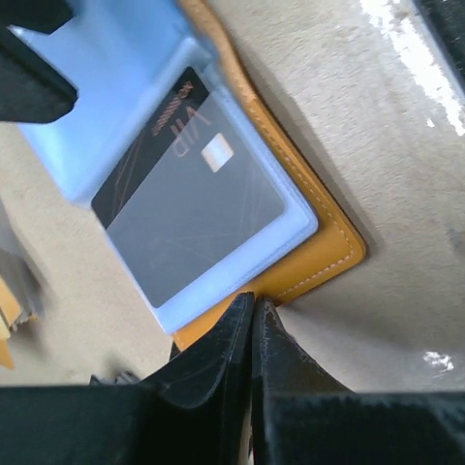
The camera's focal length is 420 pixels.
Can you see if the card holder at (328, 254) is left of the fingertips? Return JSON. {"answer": false}
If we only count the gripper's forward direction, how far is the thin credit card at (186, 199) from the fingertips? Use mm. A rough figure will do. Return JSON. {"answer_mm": 24}
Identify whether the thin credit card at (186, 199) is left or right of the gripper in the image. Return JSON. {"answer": "left"}
